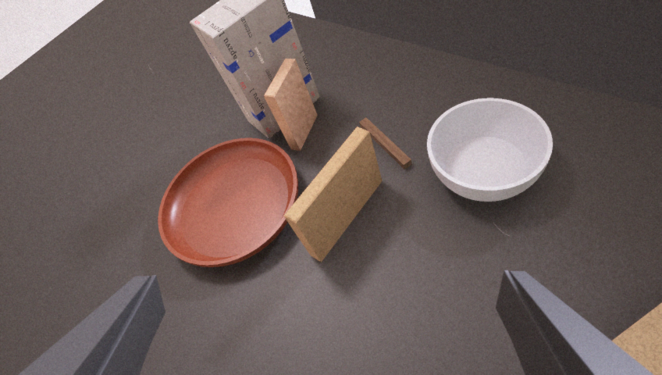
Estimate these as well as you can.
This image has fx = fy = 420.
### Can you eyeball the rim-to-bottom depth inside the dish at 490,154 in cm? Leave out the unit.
3

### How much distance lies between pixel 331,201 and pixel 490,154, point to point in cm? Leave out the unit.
14

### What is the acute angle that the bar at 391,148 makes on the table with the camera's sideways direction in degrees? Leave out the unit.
58

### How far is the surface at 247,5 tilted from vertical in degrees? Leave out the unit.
89

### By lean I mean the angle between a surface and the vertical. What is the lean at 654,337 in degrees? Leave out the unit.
90

